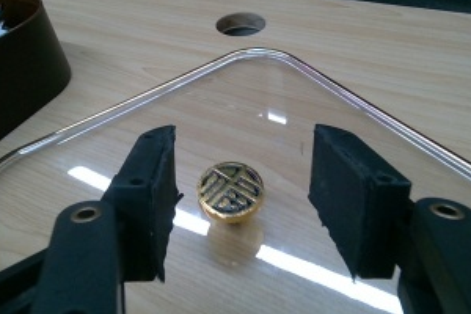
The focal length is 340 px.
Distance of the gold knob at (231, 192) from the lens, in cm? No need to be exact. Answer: 16 cm.
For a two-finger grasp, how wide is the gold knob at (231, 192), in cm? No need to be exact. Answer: 3 cm.
